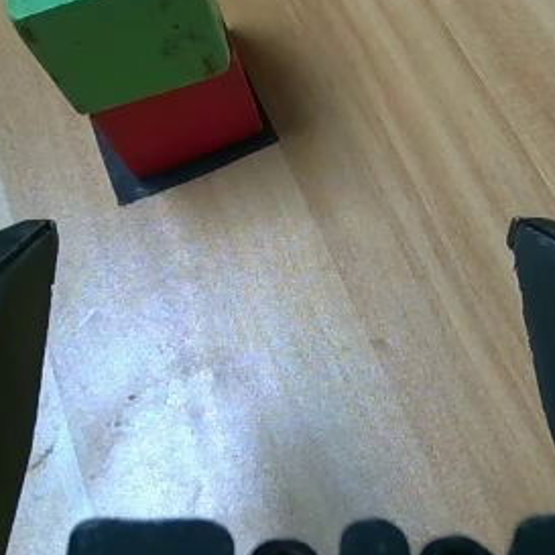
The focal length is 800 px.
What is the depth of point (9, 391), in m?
0.103
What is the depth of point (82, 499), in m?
0.200
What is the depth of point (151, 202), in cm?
22.9
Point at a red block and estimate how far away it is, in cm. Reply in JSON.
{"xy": [163, 131], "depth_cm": 21.4}
